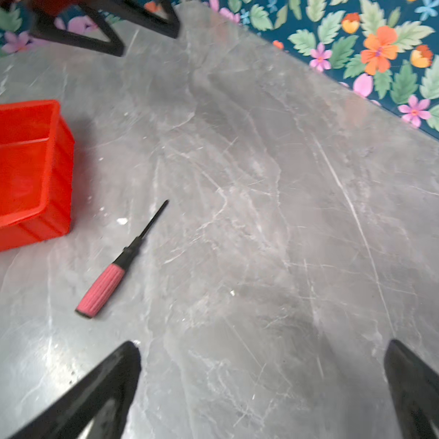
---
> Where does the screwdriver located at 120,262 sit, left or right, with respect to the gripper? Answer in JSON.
{"estimate": "left"}
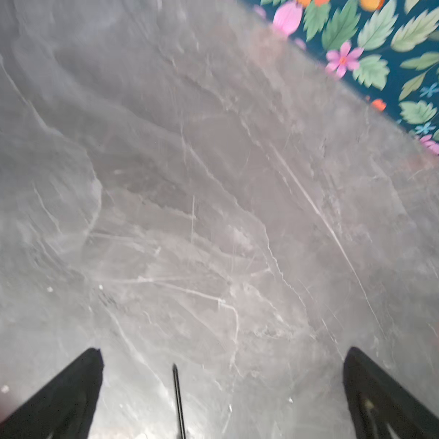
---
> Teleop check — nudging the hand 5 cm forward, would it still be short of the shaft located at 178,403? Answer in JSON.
{"estimate": true}
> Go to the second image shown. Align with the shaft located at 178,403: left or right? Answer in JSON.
{"estimate": "left"}
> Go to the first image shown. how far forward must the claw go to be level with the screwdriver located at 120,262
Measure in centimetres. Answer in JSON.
{"estimate_cm": 19.0}
